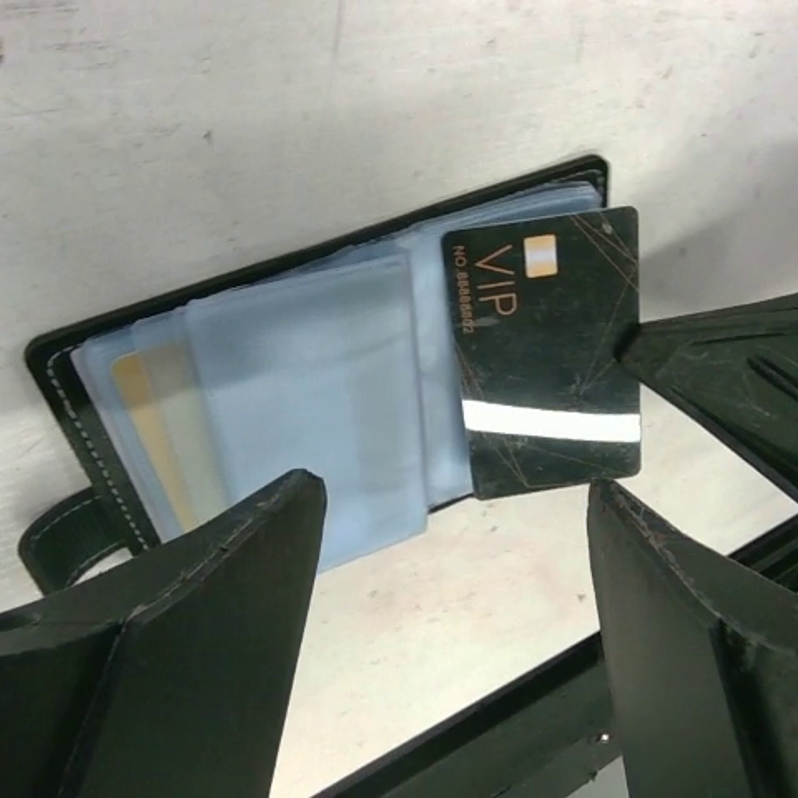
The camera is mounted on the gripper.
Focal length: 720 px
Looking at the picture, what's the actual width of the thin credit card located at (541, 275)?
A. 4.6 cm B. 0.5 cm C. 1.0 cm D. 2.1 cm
A
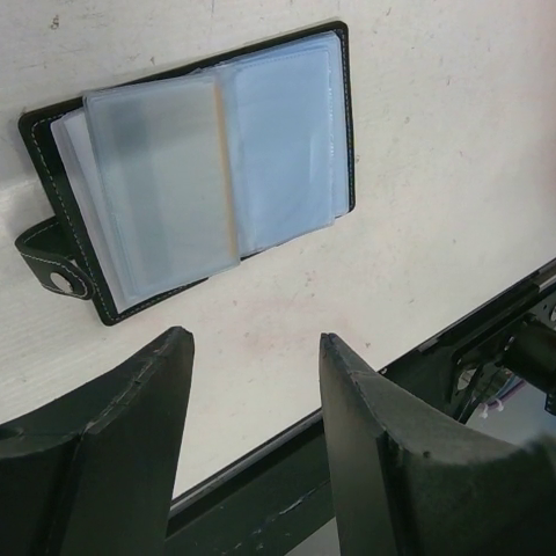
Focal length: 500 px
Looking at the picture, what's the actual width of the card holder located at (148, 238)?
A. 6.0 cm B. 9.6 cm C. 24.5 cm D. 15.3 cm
B
